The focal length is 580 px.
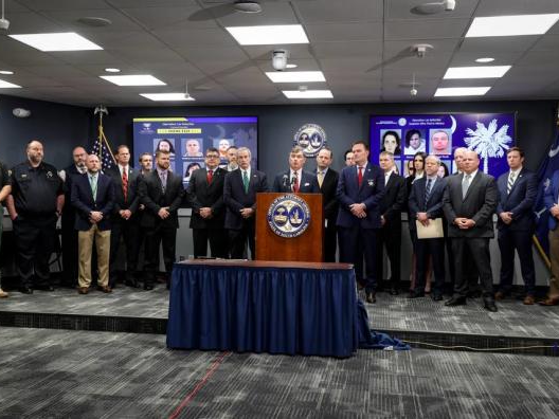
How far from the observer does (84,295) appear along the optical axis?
20.5 ft

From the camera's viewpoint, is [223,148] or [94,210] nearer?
[94,210]

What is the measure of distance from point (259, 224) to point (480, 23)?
252 centimetres

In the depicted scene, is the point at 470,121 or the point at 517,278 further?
the point at 470,121

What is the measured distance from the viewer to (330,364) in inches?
161

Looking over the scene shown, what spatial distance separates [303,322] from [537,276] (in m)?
3.83

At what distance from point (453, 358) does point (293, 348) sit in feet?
3.92

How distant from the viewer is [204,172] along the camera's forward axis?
6.52 metres

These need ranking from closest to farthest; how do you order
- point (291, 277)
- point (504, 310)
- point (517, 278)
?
1. point (291, 277)
2. point (504, 310)
3. point (517, 278)

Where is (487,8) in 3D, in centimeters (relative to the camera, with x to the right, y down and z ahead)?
(160, -155, 455)

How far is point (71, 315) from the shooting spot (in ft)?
17.1

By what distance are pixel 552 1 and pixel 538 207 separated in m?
3.50

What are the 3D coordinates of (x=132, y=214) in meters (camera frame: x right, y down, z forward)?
(-1.70, 0.06, 6.68)

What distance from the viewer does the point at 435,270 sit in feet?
20.3

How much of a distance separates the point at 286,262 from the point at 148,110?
6539mm

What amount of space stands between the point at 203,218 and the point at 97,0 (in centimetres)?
273

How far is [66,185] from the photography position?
684 cm

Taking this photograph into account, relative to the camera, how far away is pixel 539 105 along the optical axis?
934 centimetres

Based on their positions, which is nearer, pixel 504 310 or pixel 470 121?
pixel 504 310

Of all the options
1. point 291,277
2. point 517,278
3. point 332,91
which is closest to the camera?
point 291,277

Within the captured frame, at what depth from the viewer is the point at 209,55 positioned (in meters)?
6.17

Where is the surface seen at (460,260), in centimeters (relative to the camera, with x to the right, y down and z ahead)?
(177, 50, 577)

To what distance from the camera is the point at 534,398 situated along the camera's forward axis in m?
3.47
